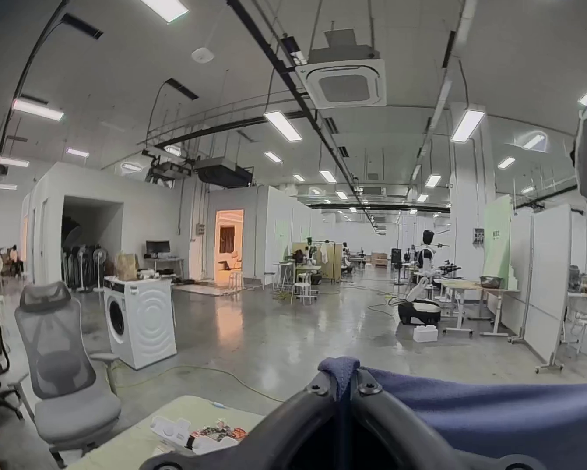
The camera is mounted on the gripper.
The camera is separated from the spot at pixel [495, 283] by 2661 mm.
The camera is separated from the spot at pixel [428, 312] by 3196 mm.
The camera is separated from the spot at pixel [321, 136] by 5097 mm.
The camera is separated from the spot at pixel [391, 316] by 4040 mm.
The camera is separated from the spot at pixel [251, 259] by 7225 mm.
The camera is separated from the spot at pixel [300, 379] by 1991 mm.
